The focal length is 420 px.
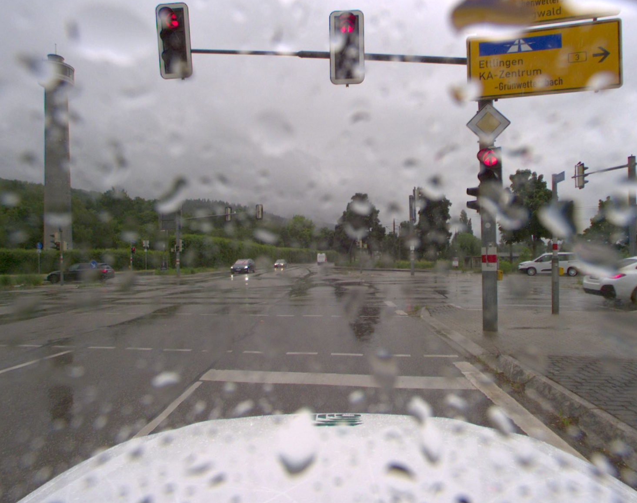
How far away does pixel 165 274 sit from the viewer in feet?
135

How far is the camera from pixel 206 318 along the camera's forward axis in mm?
10166

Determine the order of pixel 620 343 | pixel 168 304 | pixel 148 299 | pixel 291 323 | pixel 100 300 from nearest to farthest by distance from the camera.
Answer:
pixel 620 343, pixel 291 323, pixel 168 304, pixel 148 299, pixel 100 300

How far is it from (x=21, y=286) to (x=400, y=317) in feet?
85.1

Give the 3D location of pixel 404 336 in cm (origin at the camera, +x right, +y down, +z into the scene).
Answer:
(161, 156, 784)

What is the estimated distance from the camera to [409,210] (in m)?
32.2

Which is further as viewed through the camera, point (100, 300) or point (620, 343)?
point (100, 300)

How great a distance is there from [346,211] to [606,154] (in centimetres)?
5800

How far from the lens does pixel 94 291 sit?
26.6m

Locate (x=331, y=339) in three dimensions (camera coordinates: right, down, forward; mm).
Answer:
(240, 1550, 7484)

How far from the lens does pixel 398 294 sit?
52.0 feet

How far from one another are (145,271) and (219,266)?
872cm

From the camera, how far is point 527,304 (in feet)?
40.5

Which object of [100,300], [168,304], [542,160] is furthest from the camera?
[100,300]

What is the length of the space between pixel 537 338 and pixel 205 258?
154ft

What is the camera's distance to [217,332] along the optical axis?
8322 millimetres

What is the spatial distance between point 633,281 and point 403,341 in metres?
8.59

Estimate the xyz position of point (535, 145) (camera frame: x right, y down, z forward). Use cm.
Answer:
(410, -197, 793)

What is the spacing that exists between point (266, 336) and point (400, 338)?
2448mm

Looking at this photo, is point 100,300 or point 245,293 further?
point 100,300

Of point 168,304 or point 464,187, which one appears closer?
point 464,187

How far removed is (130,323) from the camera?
380 inches

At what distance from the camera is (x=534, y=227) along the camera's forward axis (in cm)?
786
